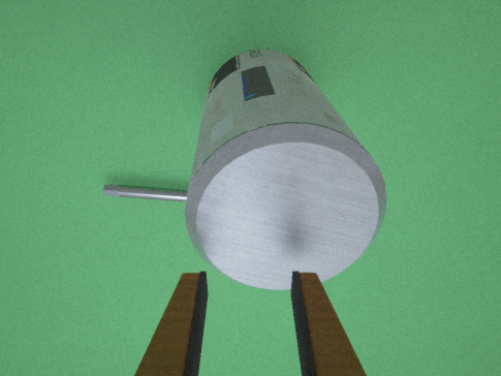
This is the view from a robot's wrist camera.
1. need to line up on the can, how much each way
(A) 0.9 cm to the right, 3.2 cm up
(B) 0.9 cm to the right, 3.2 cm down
A
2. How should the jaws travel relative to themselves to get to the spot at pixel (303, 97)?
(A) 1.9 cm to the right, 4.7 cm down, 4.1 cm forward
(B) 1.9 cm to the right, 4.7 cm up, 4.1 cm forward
B
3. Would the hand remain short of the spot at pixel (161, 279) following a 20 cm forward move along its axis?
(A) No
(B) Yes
A
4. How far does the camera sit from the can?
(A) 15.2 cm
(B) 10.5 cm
B
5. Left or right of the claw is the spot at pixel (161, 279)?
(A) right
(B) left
B
